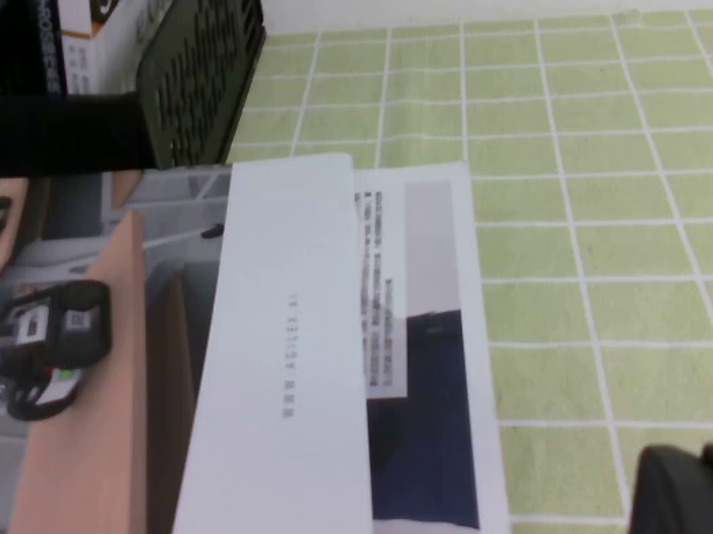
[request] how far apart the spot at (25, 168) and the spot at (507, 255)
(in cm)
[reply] 20.1
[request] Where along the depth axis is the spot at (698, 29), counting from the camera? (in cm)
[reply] 49.4
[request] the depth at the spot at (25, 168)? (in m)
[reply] 0.320
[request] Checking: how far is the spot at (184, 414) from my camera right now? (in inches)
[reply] 8.2
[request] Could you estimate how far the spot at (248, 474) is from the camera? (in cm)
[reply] 19.6
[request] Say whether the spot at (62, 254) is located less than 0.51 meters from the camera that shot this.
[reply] Yes
